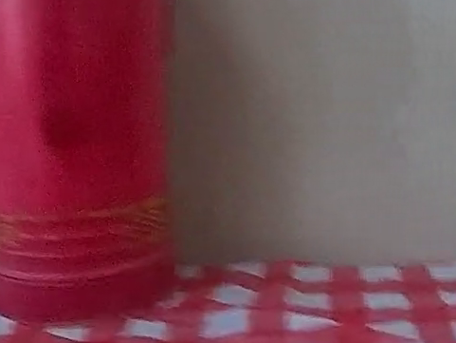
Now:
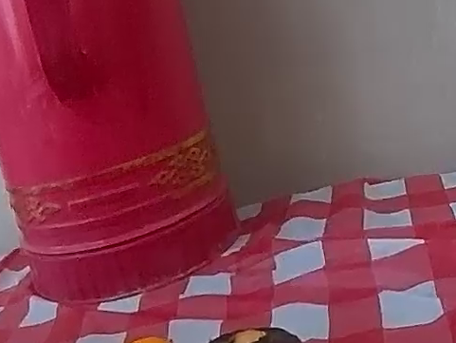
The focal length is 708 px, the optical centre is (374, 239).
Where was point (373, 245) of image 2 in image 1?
[293, 318]
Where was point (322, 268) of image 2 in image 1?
[246, 331]
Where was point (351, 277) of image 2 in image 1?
[269, 342]
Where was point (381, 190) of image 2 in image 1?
[307, 273]
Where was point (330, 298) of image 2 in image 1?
out of view
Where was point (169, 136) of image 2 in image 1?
[134, 195]
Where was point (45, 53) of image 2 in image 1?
[44, 105]
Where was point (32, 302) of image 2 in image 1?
out of view
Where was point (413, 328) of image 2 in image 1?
out of view
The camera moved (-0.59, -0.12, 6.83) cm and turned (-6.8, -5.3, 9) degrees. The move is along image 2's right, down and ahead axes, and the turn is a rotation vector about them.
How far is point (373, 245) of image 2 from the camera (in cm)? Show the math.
In image 1: (293, 318)
Lens distortion: small
Without the rotation = (293, 318) rotated by (6.8, 5.3, -9) degrees = (366, 240)
Parallax in x = 366 - 373 = -7 px, too small to triangulate
Depth by eye: about 39.8 cm
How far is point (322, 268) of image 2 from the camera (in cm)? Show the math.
In image 1: (246, 331)
Lens distortion: small
Without the rotation = (246, 331) rotated by (6.8, 5.3, -9) degrees = (322, 260)
Parallax in y = 260 - 268 = -8 px, too small to triangulate
Depth by eye: about 39.2 cm
